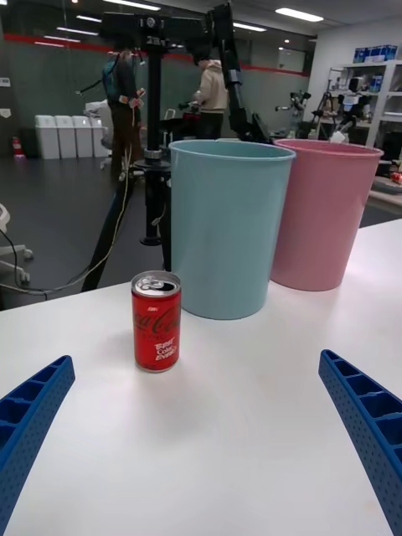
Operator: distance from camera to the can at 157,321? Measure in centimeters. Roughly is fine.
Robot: approx. 33 centimeters
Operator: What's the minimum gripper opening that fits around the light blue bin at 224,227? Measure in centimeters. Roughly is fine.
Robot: approx. 14 centimeters
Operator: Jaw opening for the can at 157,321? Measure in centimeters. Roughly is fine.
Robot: approx. 5 centimeters
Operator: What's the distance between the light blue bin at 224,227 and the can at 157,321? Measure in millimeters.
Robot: approx. 140 millimeters
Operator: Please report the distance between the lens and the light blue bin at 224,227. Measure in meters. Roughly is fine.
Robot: approx. 0.40 meters
